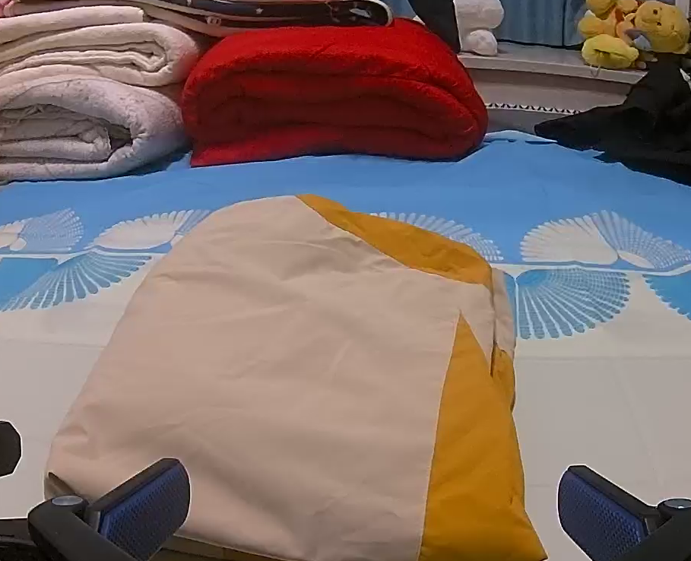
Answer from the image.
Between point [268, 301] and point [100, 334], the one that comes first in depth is point [268, 301].
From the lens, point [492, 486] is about 29 cm away.
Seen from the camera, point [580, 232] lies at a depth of 73 cm.
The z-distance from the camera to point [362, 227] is 53 cm.
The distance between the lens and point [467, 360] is 39 cm.
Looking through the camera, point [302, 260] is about 47 cm away.
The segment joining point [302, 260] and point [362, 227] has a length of 8 cm.
